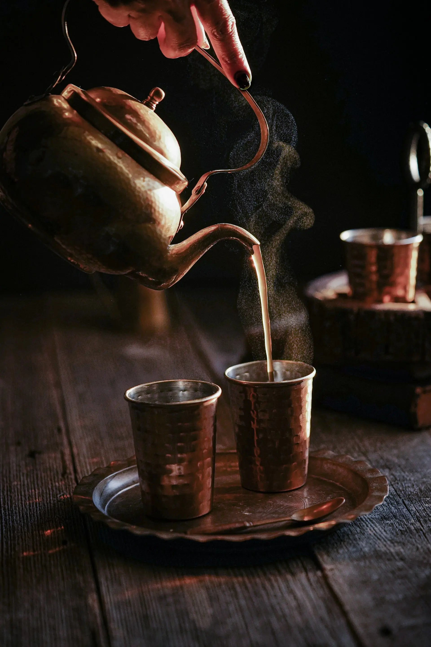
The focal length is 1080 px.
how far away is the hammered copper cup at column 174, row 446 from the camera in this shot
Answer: ~79.4 cm
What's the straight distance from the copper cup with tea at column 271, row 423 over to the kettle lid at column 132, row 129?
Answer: ~25.3 cm
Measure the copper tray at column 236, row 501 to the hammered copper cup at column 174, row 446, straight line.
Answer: ~8.2 cm
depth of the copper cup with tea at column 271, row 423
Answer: ~84.3 cm
